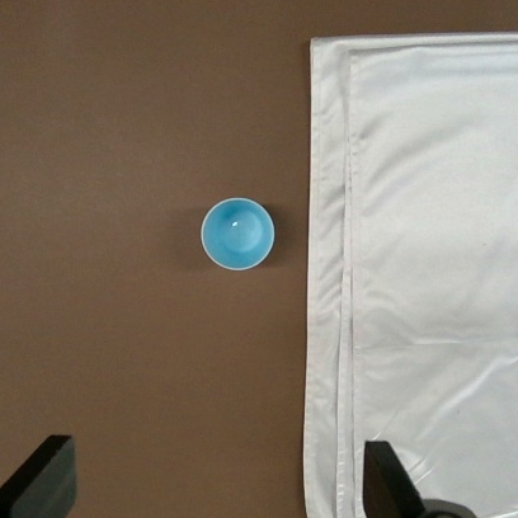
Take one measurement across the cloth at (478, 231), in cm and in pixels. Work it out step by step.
True size ≈ 59.6 cm
Edge pixels: (478, 34), (478, 514)
Size in the image = 514 − 34 = 480 px
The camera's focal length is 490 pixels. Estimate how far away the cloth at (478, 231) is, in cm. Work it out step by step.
Depth = focal length × true size / size in the image = 490 × 59.6 / 480 = 60.8 cm
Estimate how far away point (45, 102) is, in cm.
58.8
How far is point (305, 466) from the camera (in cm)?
63.5
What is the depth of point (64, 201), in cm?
60.3
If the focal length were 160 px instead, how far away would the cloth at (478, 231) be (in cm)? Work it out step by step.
Depth = focal length × true size / size in the image = 160 × 59.6 / 480 = 19.9 cm
